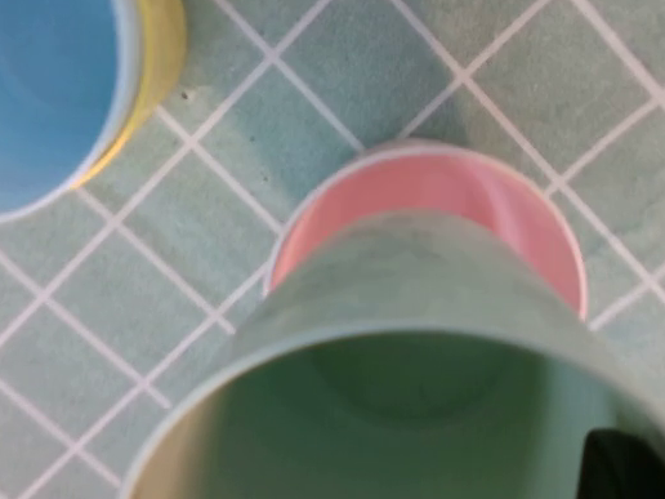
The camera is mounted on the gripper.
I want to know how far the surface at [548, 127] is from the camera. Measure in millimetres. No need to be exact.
248
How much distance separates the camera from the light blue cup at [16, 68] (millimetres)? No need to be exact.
234
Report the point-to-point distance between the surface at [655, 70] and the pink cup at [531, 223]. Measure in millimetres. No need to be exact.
61
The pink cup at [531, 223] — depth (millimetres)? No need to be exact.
236
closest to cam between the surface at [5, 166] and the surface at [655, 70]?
surface at [5, 166]
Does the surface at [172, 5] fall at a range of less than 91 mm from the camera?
No.
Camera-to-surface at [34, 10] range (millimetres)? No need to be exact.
232
